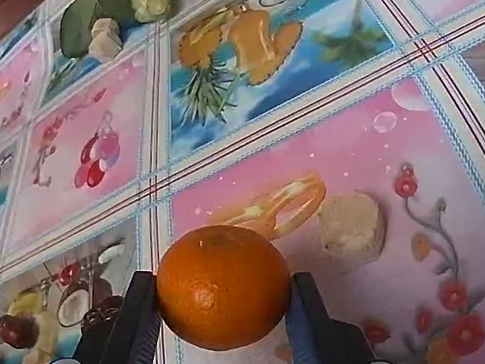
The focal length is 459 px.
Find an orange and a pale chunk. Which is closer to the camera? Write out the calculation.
Orange: at (223, 289), depth ≈ 10.8 cm
Pale chunk: at (352, 224), depth ≈ 16.0 cm
Compare the depths: 10.8 < 16.0
Answer: orange
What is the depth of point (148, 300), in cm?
10.9
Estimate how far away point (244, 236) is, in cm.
11.7
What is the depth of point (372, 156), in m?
0.169
